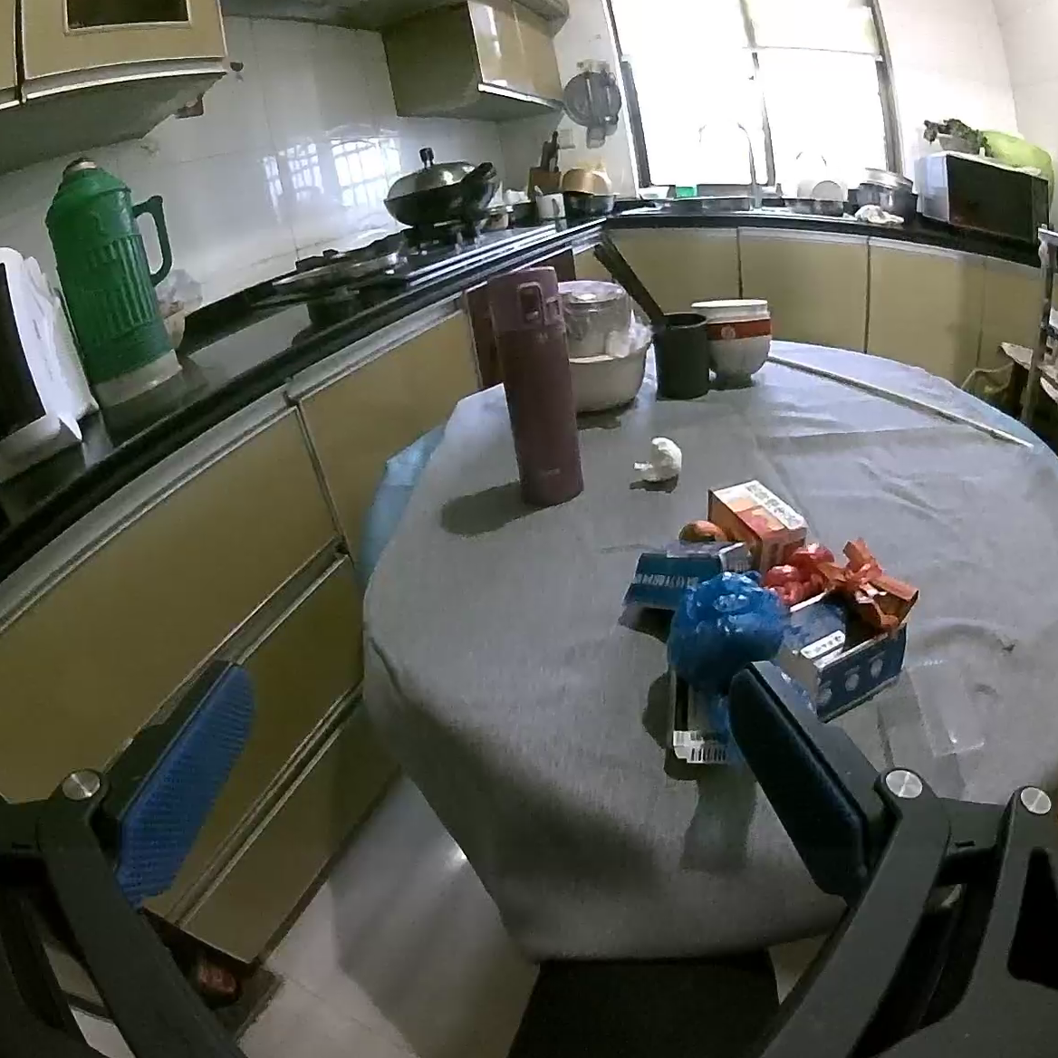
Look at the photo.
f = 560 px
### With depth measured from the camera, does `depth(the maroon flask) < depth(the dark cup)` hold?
Yes

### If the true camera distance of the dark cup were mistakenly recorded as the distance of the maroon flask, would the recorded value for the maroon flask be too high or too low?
Too high

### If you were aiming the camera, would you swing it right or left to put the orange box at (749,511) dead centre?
Right

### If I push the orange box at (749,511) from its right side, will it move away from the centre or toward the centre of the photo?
Toward the centre

